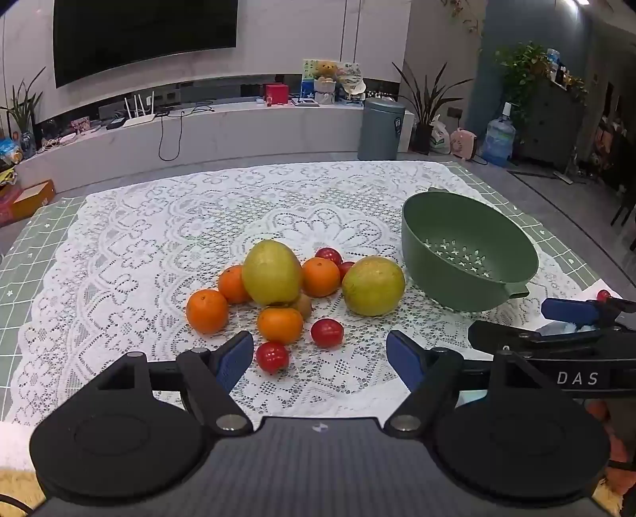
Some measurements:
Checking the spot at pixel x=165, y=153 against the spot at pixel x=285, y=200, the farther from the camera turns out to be the spot at pixel x=165, y=153.
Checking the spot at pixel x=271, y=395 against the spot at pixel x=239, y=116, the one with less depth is the spot at pixel x=271, y=395.
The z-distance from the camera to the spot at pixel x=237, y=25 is 1.33 m.
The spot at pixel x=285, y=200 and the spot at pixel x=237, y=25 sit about 1.64 m from each other.
